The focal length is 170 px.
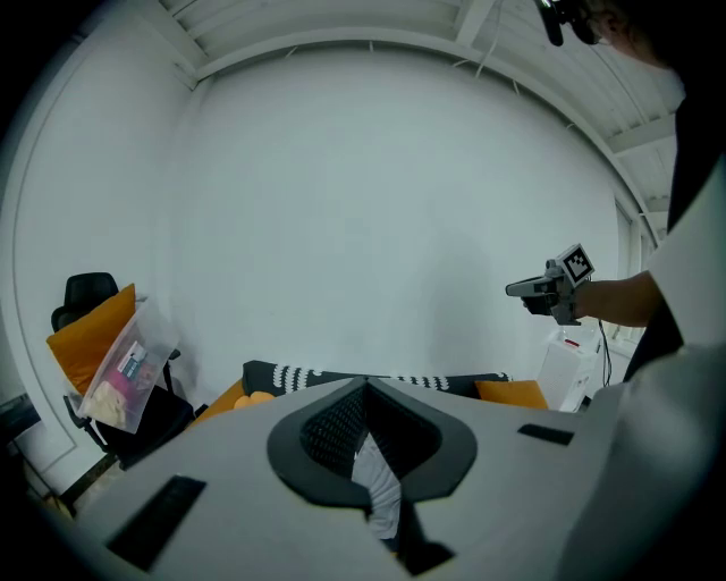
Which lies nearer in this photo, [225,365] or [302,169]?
[302,169]

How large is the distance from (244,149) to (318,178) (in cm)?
50.2

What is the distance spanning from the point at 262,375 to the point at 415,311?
824 millimetres

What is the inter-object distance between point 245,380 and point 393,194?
1175 mm

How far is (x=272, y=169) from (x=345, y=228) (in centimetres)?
49.1

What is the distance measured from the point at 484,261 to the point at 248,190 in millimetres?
1198

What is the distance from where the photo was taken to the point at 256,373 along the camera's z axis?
0.756 metres

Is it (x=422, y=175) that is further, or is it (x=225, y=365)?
(x=225, y=365)

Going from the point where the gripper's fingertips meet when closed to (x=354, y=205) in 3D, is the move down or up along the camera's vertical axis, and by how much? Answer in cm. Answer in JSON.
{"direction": "up", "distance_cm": 43.4}

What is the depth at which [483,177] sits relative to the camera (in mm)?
652

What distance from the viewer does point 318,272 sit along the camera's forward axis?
2.446ft

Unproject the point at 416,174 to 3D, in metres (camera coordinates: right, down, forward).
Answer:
(0.245, -0.543, 0.677)

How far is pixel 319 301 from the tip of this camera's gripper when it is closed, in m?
0.684

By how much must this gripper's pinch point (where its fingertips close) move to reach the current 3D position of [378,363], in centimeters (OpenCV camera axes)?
(6.4, 29.0, 67.9)

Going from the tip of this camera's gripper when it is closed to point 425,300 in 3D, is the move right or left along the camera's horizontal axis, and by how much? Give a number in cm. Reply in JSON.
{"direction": "right", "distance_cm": 27.1}

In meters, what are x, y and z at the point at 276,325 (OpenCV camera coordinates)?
(-0.426, 0.160, 0.781)

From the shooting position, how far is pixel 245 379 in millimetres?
744

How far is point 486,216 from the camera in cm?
67.1

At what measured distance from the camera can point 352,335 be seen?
0.778 m

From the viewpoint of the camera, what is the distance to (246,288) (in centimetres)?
75.9

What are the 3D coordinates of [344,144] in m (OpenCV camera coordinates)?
(-0.090, -0.704, 0.665)

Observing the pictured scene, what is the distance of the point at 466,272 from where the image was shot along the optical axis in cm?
71.3

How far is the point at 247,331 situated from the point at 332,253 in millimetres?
606

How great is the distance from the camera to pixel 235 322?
0.784 meters
